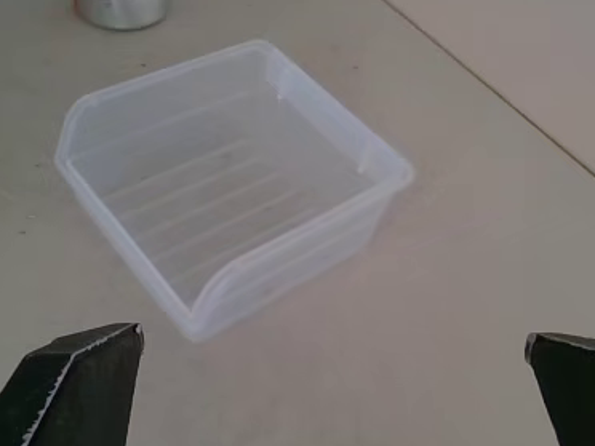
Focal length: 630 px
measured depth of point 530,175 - 33 centimetres
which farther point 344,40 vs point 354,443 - Point 344,40
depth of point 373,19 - 41 centimetres
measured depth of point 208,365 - 23 centimetres
